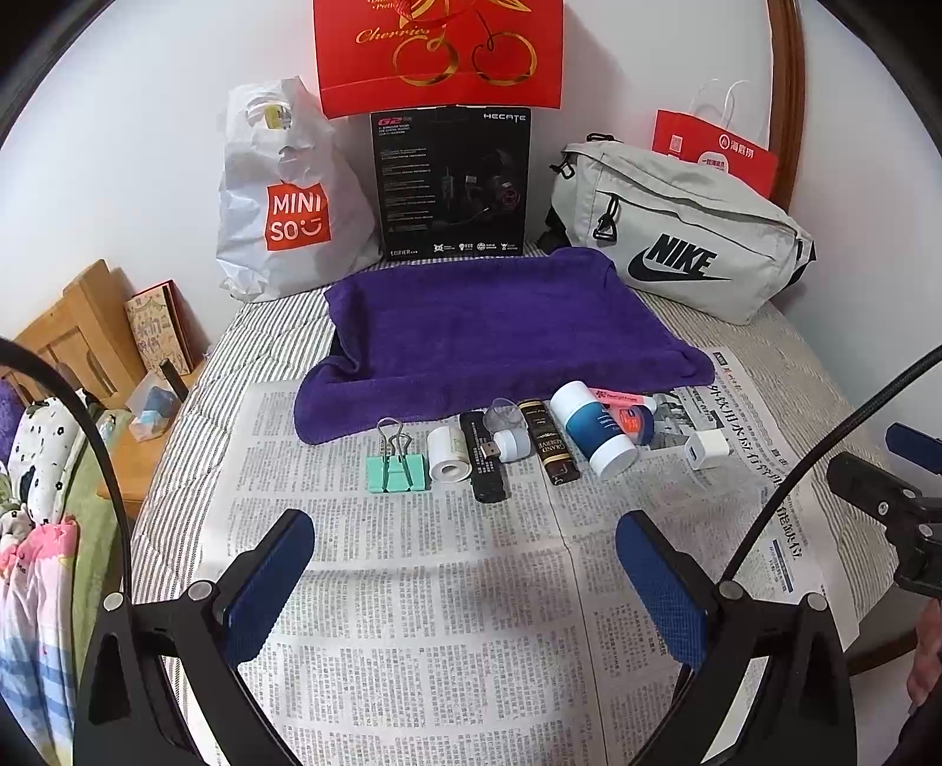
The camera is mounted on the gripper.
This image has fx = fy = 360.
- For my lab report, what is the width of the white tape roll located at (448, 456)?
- Approx. 2.8 centimeters
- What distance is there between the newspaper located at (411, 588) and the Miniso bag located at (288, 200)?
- Approx. 43.1 centimeters
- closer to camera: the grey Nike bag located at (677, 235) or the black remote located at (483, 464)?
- The black remote
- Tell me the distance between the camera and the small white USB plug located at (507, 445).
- Approx. 25.8 centimeters
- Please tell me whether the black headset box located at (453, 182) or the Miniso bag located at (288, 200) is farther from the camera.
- The black headset box
